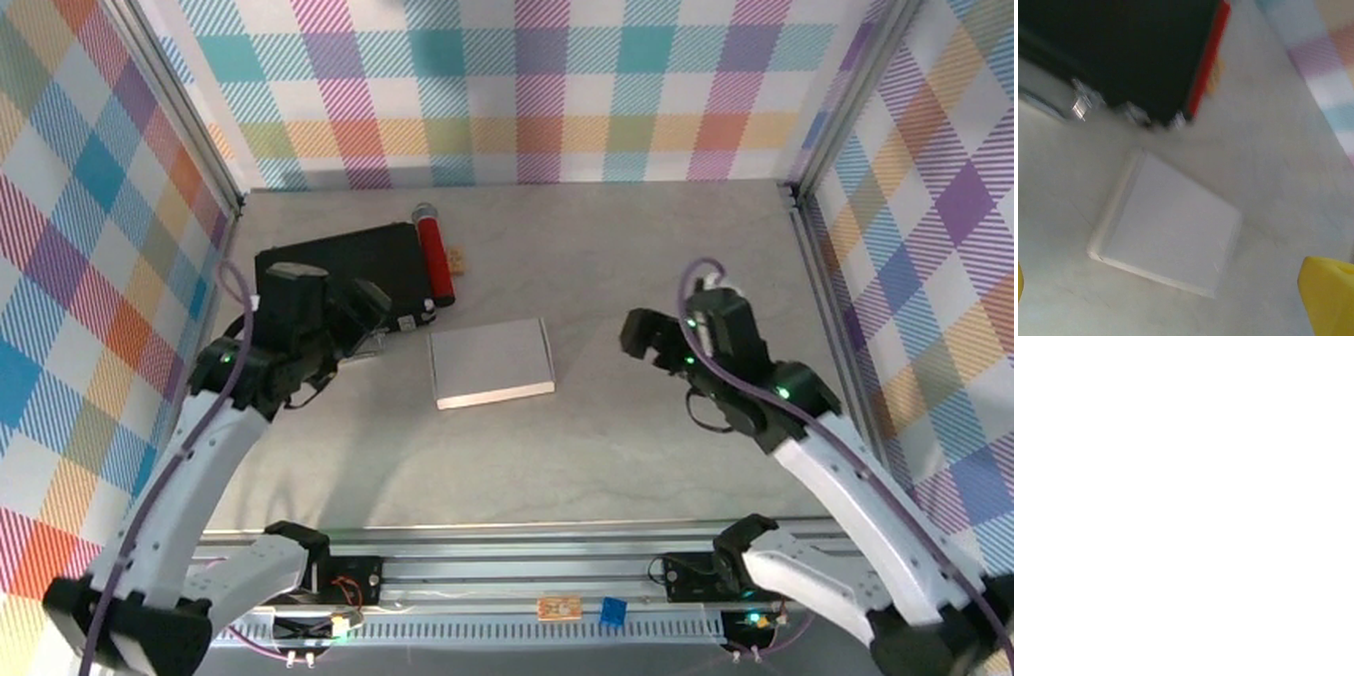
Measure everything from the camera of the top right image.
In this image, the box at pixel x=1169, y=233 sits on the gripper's right.
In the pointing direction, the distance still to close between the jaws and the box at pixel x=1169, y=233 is 212 mm.
